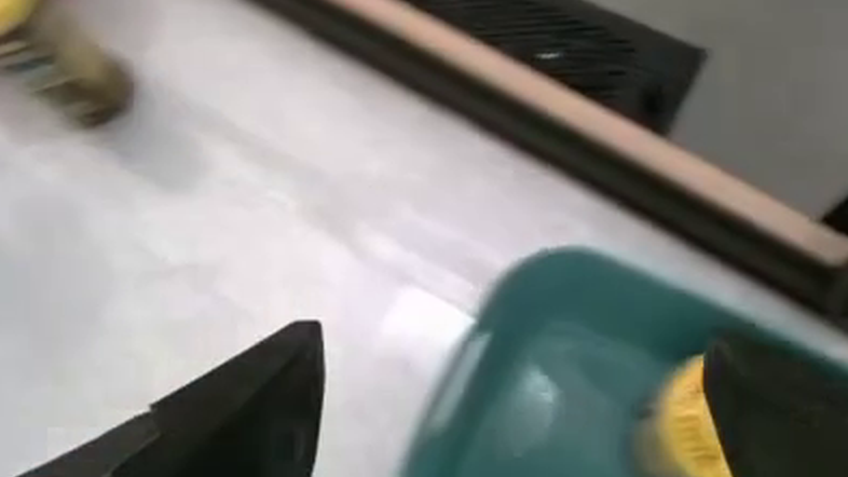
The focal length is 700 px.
Is a teal bin in the frame? Answer in JSON. Answer: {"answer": true}
